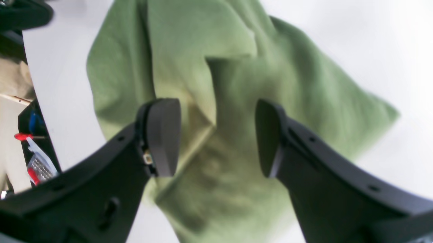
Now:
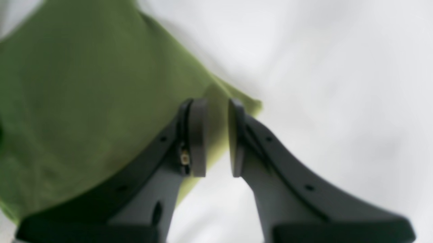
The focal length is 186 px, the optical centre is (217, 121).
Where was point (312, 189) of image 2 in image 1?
on the gripper
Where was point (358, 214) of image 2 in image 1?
on the gripper
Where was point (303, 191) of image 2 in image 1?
on the gripper
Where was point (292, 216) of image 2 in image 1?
on the gripper
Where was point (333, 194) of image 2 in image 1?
on the gripper
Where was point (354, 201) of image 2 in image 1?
on the gripper
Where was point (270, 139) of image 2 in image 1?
on the gripper
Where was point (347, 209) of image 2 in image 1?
on the gripper
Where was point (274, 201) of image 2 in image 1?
on the gripper
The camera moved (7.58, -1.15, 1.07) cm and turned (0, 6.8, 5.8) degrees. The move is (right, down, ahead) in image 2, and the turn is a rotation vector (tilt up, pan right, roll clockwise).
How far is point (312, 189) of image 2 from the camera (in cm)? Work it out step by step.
Same point in image 1: it moves with the camera, so can't triangulate
Depth by eye ~ 5.6 cm
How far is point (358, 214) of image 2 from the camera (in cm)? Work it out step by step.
Same point in image 1: it moves with the camera, so can't triangulate
Depth by eye ~ 4.6 cm
